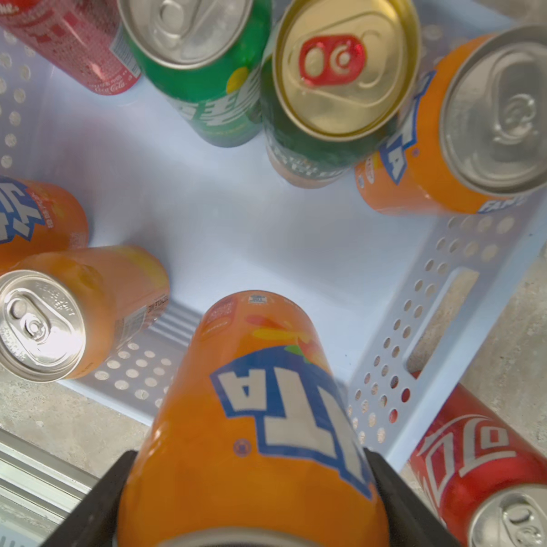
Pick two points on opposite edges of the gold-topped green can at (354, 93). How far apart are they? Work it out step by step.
Physical span ≈ 5.7 cm
Endpoints: (261, 93), (409, 93)
Apparent span = 409 − 261 = 148 px
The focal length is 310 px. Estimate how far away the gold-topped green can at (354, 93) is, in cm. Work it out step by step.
Distance from the camera = focal length × physical span ÷ apparent span = 310 × 5.7 ÷ 148 = 11.9 cm
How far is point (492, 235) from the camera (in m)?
0.172
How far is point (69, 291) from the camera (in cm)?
14.8
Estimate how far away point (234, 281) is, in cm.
25.4
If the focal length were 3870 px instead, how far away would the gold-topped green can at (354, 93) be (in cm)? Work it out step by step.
Distance from the camera = focal length × physical span ÷ apparent span = 3870 × 5.7 ÷ 148 = 149.0 cm
